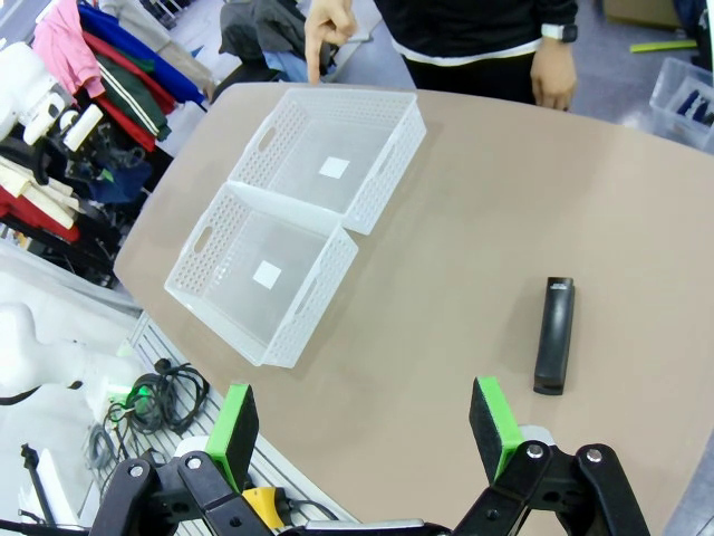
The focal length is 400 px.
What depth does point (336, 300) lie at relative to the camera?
551mm

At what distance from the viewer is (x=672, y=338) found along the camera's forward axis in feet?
1.08

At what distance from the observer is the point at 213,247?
68.6 cm

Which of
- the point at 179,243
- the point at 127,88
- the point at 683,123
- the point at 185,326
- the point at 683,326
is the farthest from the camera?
the point at 127,88

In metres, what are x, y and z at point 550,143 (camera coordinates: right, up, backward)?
(0.259, 0.178, -0.481)

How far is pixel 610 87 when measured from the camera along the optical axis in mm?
1432

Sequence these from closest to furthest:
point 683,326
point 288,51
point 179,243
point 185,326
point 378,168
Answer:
point 683,326
point 378,168
point 185,326
point 179,243
point 288,51

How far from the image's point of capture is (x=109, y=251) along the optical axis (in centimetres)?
248.0

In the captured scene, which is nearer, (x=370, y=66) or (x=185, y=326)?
(x=185, y=326)

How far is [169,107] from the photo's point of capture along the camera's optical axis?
168.4 cm

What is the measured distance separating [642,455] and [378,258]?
0.40m

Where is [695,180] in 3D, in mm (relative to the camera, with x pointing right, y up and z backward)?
(416, 118, -362)

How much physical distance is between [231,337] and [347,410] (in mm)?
187

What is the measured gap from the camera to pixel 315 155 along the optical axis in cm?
69.0

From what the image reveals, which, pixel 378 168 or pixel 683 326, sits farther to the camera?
pixel 378 168

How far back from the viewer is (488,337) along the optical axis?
43.3 centimetres

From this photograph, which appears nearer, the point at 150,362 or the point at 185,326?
the point at 185,326

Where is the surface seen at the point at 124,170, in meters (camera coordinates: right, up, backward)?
(-0.395, 0.179, -0.592)

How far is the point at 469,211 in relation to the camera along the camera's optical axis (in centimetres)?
50.5

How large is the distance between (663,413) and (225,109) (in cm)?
107.2

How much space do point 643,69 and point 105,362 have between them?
233.0 cm

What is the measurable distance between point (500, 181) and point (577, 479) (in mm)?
469

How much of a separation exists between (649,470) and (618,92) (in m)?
1.74
